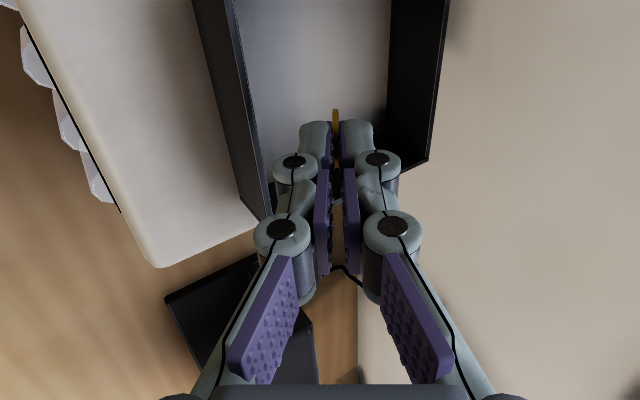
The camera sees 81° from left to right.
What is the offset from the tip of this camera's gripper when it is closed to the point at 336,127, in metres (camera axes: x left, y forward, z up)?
(0.000, 0.003, 0.016)

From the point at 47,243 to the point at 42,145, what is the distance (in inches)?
3.57

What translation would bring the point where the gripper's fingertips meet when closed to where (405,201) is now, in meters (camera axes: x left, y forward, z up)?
(-0.094, 0.299, -0.014)

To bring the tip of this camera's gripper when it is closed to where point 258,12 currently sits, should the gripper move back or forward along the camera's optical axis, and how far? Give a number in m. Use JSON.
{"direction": "forward", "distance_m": 0.038}

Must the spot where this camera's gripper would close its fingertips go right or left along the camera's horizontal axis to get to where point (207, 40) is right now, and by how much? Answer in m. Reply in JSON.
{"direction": "left", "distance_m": 0.055}

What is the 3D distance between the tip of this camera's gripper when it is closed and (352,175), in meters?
0.025

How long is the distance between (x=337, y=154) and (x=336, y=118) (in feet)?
0.045

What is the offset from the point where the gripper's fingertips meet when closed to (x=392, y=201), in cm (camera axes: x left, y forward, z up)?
(-1.6, -2.6, -1.3)

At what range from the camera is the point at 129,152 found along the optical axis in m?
0.176

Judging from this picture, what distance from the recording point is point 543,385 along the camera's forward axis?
1.196 ft

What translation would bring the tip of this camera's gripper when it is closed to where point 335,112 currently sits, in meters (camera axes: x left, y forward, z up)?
(0.000, 0.007, 0.022)

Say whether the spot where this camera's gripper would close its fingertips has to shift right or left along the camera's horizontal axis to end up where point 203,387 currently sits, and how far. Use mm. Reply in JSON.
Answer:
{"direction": "left", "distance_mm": 29}

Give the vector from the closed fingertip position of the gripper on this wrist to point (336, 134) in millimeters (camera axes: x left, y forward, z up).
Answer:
(0, 3, 13)

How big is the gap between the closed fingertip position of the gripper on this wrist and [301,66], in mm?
90

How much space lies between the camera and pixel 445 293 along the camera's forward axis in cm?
44.2

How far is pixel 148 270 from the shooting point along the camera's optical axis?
0.393 m

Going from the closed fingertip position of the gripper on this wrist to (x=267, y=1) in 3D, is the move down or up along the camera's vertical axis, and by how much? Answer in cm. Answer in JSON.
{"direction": "up", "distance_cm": 8.2}

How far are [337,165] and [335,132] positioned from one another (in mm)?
15

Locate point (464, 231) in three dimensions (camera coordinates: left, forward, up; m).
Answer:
(-0.145, 0.375, -0.032)

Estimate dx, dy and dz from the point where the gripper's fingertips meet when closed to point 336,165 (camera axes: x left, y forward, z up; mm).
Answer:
(0, 12, 2)
